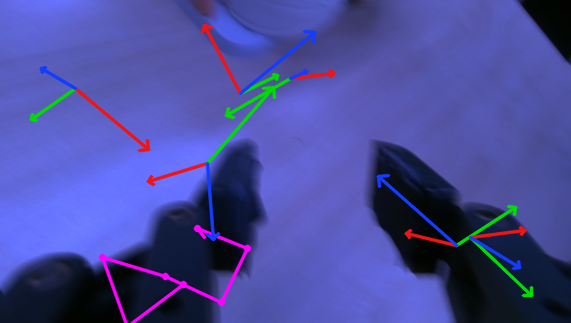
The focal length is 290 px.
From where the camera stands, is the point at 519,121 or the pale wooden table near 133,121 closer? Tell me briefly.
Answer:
The pale wooden table near 133,121 is nearer.
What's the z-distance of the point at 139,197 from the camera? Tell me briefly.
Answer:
The camera is 14.1 cm from the point at 139,197.
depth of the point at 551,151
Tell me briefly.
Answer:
Around 33.3 cm.
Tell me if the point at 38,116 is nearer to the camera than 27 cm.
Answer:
Yes
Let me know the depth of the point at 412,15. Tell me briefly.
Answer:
The point at 412,15 sits about 31.4 cm away.
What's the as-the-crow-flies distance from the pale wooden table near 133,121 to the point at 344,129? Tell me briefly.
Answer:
Close to 13.6 cm.
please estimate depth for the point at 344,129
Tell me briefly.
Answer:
Close to 21.2 cm.
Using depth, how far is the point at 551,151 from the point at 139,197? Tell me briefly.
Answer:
approx 42.5 cm
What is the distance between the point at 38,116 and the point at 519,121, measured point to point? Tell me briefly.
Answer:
About 42.6 cm apart.
